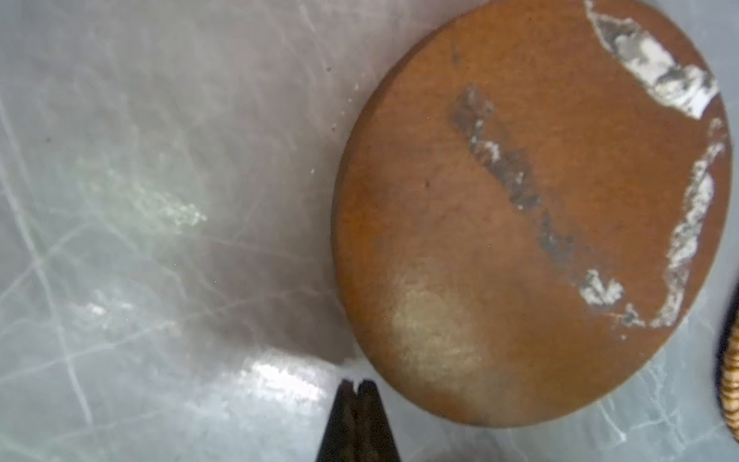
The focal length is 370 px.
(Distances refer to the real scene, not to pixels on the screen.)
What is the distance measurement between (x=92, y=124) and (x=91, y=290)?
1.46 inches

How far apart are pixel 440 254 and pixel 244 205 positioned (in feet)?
0.160

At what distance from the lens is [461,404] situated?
0.109m

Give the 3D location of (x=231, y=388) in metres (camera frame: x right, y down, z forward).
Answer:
(-0.038, 0.039, 0.105)

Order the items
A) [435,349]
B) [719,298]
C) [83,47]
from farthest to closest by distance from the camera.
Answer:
1. [719,298]
2. [435,349]
3. [83,47]

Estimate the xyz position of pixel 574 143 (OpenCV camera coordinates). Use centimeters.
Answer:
(4.9, -2.0, 9.1)

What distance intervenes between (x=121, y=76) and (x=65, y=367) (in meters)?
0.068

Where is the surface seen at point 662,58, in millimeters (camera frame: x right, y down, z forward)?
(70, -39, 88)

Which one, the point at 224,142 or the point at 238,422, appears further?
the point at 238,422

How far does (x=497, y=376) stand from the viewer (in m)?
0.108

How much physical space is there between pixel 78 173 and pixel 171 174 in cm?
1.9

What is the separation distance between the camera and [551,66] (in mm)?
83

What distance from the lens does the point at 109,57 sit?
0.245 ft

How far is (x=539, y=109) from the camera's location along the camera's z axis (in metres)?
0.086

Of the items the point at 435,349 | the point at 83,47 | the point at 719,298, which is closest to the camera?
the point at 83,47

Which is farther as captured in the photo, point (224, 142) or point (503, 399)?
point (503, 399)

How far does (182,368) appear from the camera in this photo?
0.100 m

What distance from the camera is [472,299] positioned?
0.323ft

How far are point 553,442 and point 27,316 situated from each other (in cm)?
15.8

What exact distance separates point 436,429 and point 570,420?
0.157 feet

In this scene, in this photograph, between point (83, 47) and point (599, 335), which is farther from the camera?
point (599, 335)

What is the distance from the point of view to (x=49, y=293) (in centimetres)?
8.8

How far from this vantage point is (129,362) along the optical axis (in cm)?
9.7
